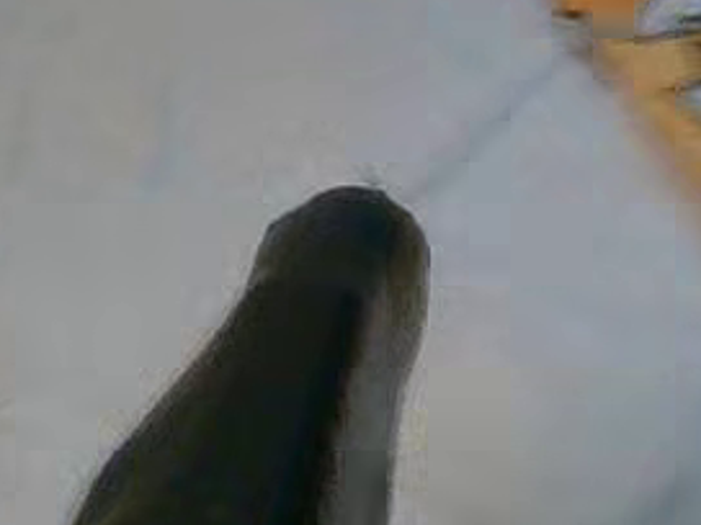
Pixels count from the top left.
Query: Which is the more distant of the spot at <653, 387> and the spot at <127, 317>?
Result: the spot at <127, 317>
Query: Okay, the spot at <604, 261> versus the spot at <135, 106>: which one's closer to the camera?
Result: the spot at <604, 261>
Query: How far back from the lens is the spot at <661, 55>?
Result: approximately 55.2 cm
Query: How far does the spot at <83, 418> lie from the point of view of this shot?
Result: approximately 46.3 cm
